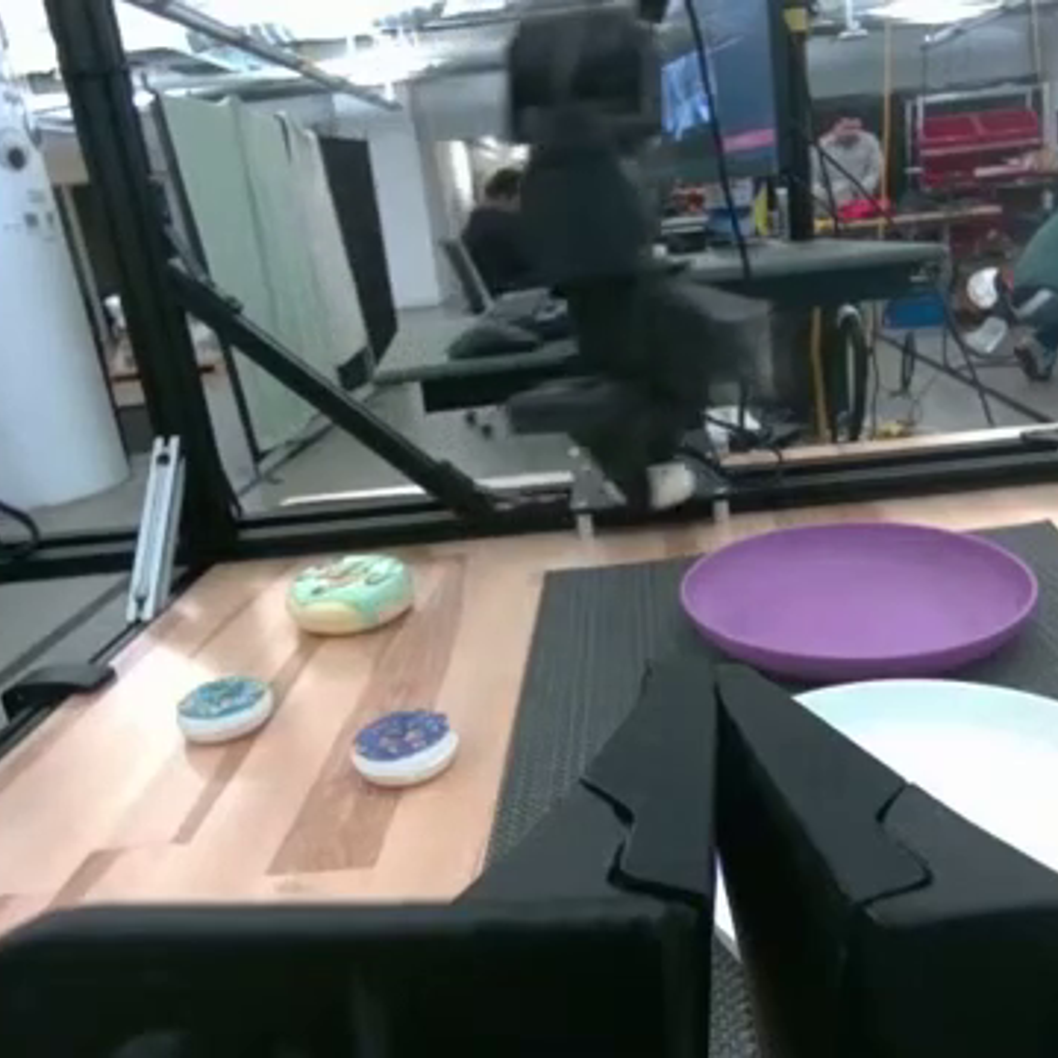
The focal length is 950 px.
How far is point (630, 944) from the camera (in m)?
0.035
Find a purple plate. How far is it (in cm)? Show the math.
Pixel: (859, 601)
Edge pixels: (683, 602), (1035, 602)
Apparent span = 1035 − 683 = 352 px
True span ≈ 19.2 cm
Depth = focal length × true span / apparent span = 950 × 19.2 / 352 = 51.8 cm
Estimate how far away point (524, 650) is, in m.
0.565
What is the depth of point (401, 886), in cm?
37.5
